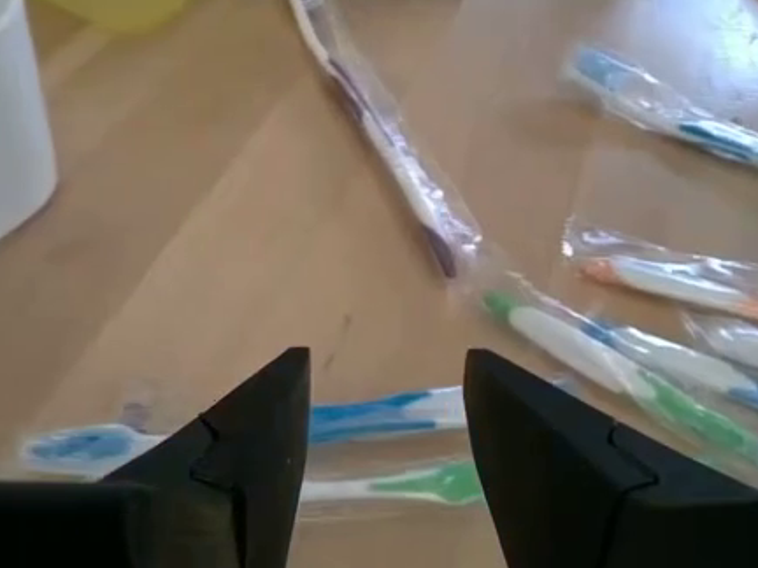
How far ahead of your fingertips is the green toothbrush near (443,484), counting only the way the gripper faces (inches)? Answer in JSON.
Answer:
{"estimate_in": 2.0}
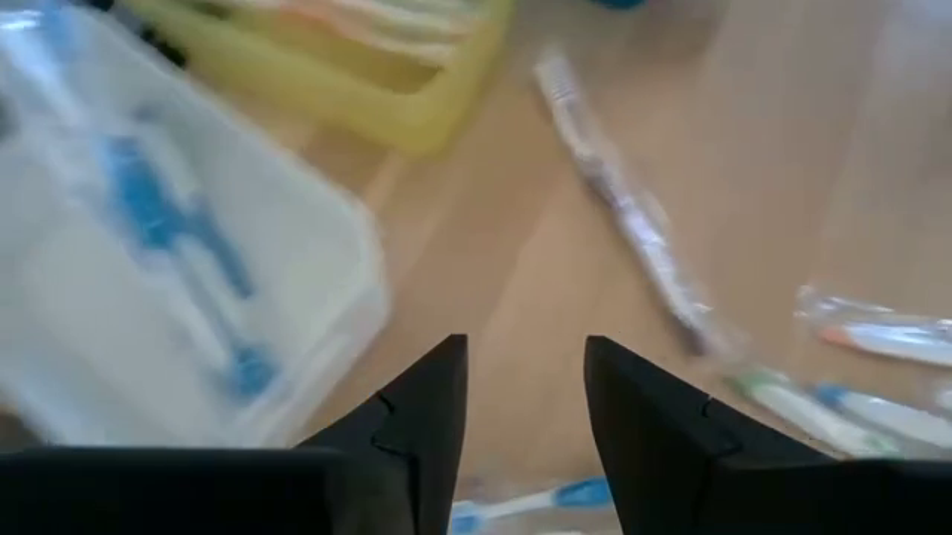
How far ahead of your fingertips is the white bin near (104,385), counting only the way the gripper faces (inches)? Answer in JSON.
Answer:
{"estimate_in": 4.2}
